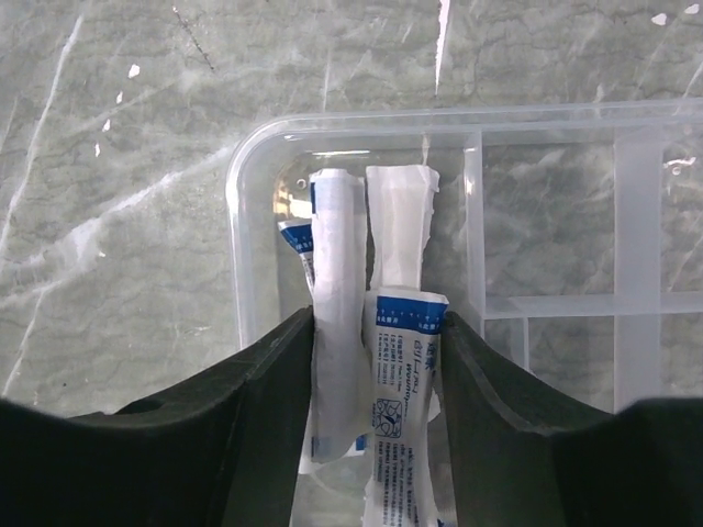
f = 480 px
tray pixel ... <580, 108>
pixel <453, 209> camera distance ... 0.16 m
